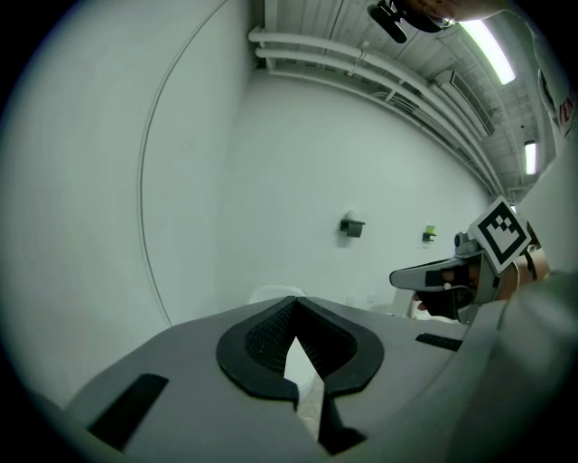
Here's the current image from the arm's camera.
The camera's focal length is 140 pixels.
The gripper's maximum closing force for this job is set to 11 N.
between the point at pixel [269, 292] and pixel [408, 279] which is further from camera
The point at pixel [269, 292].
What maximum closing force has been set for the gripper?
The maximum closing force is set to 11 N.
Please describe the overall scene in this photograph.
The photograph shows an indoor space with pale walls, viewed through a wide-angle lens from just above a grey surface. A dark gripper appears at the bottom centre, and a hand-held device bearing a black-and-white square marker is visible on the right. Pipes and bright lights run along the ceiling above.
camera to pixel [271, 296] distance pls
787 millimetres.
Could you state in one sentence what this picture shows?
The picture shows a wide-angle view of a pale-walled room from a gripper over a grey surface, with a person holding a marked device on the right.
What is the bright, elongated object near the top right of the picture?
A ceiling light.
